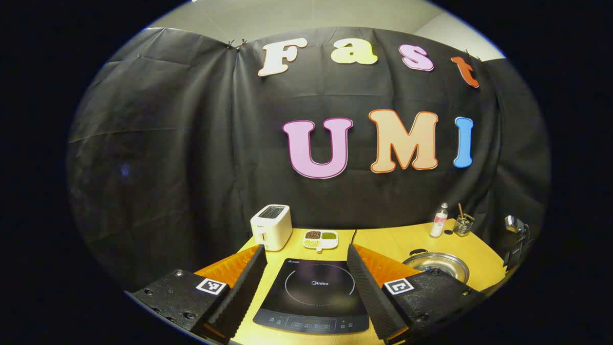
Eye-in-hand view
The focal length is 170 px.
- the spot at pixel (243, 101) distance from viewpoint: 72.8 centimetres
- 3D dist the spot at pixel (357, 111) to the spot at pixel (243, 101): 56.3 centimetres
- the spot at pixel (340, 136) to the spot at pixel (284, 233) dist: 52.4 centimetres
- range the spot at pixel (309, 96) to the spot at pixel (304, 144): 25.2 centimetres
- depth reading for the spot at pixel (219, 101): 67.6 centimetres
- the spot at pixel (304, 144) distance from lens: 70.6 centimetres
